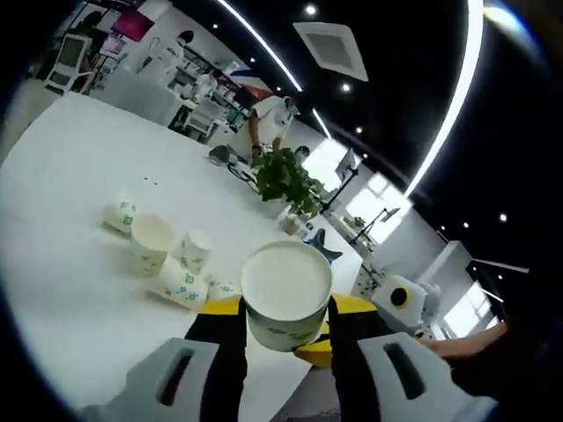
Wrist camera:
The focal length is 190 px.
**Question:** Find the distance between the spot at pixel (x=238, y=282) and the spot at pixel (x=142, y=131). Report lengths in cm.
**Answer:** 75 centimeters.

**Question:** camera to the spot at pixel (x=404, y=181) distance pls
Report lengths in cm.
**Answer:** 463 centimeters.

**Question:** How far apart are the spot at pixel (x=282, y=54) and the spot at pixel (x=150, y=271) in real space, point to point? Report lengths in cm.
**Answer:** 469 centimeters.

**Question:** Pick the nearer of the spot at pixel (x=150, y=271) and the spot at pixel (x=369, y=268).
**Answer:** The spot at pixel (x=150, y=271).

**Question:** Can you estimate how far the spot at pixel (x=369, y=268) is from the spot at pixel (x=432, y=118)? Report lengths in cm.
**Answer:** 427 centimeters.

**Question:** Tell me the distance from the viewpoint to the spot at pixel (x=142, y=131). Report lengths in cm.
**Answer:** 59 centimeters.

